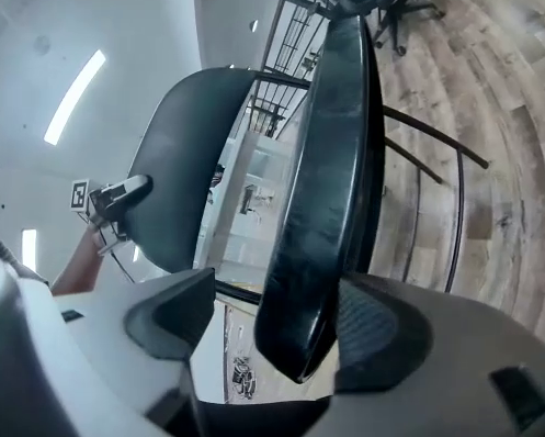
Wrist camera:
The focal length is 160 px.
Is the spot at pixel 144,178 out past 10cm from the camera? Answer yes or no.

Yes.

Let me know the depth of the spot at pixel 211,225.

I'd say 53.8cm.

Based on this photo, what's the distance between the spot at pixel 184,177 and the spot at pixel 231,206?

approx 31.0cm

Report the depth value at the spot at pixel 184,177.

It's roughly 25.5cm from the lens.

Would you say the spot at pixel 117,205 or the spot at pixel 231,206 is farther from the camera?

That's the spot at pixel 231,206.

